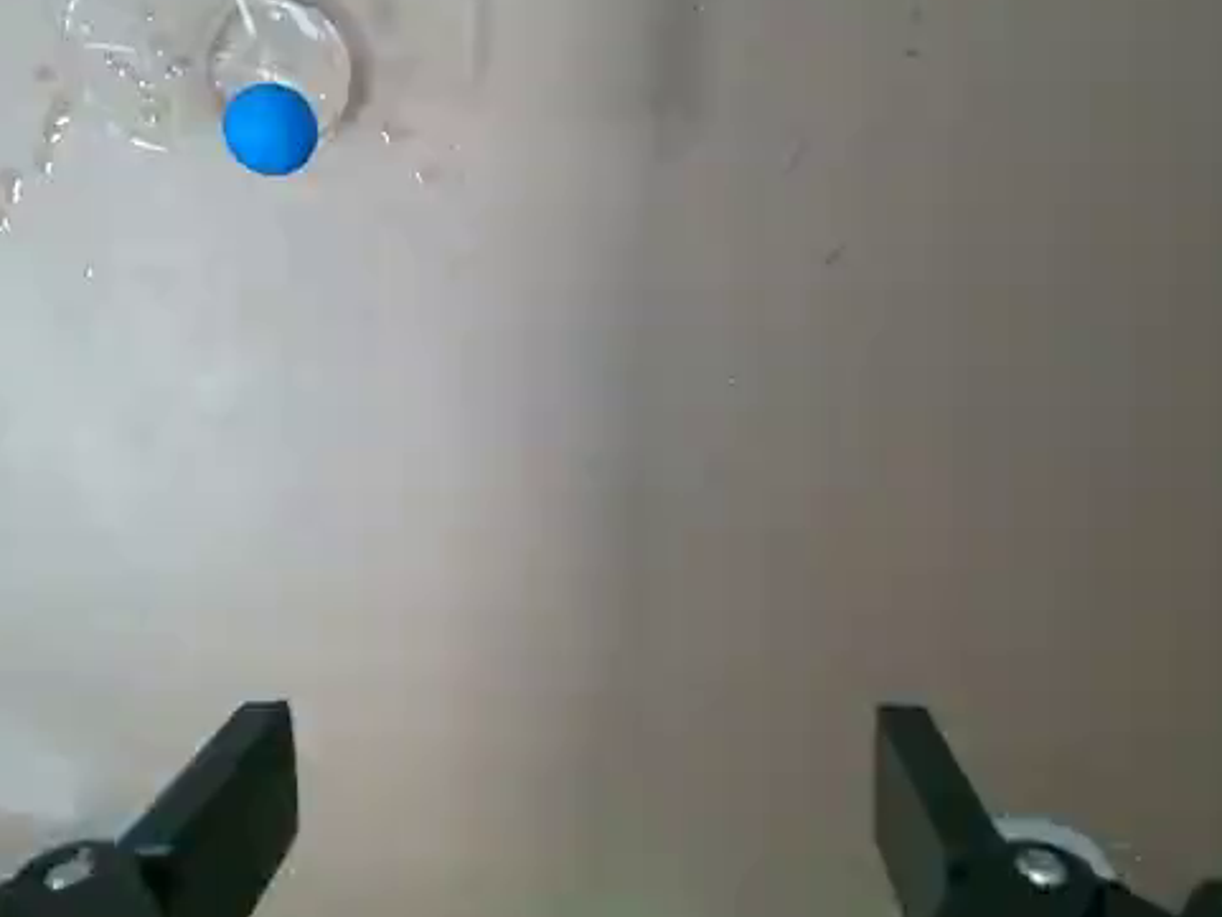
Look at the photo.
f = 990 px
Prompt: Is the blue bulb at pixel column 273, row 130 more than 0.02 m wide, edge to edge?
Response: yes

Prompt: How far away does the blue bulb at pixel column 273, row 130 sit from the point where this was shot in metres?
Response: Somewhere near 0.361 m.

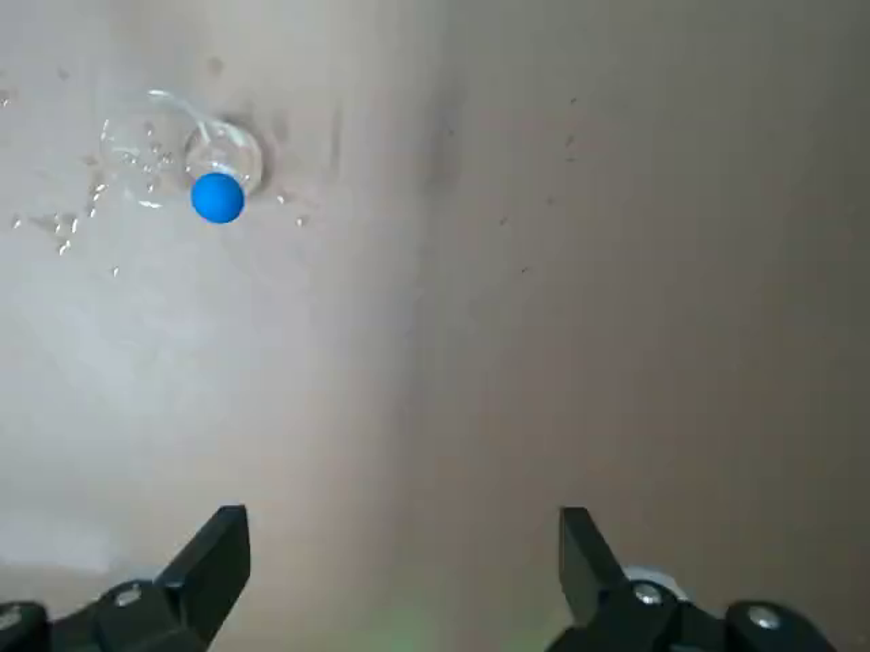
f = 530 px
Prompt: How far away does the blue bulb at pixel column 215, row 193 sit from the point where this was shot in metres?
Response: Somewhere near 0.346 m.

